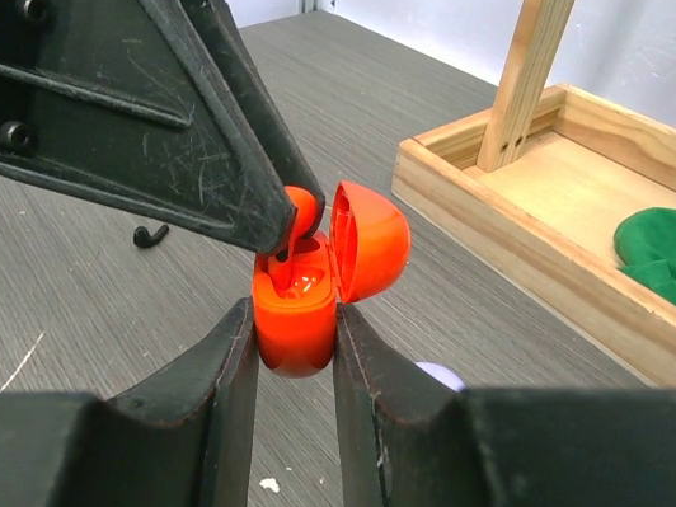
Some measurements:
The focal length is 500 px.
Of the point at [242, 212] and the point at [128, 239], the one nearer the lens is the point at [242, 212].
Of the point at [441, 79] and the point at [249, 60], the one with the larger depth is the point at [441, 79].
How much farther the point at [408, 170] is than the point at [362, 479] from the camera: 35.6 centimeters.
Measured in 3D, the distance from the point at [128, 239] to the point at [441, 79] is 44.7 centimeters.
